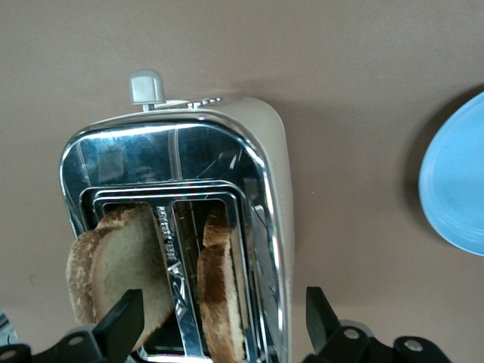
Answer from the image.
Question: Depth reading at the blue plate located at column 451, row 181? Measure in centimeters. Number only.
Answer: 32.6

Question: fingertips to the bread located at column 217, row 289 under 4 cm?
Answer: Yes

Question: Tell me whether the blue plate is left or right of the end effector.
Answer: right

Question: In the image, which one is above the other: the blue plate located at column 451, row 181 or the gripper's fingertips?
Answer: The blue plate located at column 451, row 181

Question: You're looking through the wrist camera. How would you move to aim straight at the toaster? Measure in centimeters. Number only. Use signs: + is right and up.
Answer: (-3.2, +7.8)

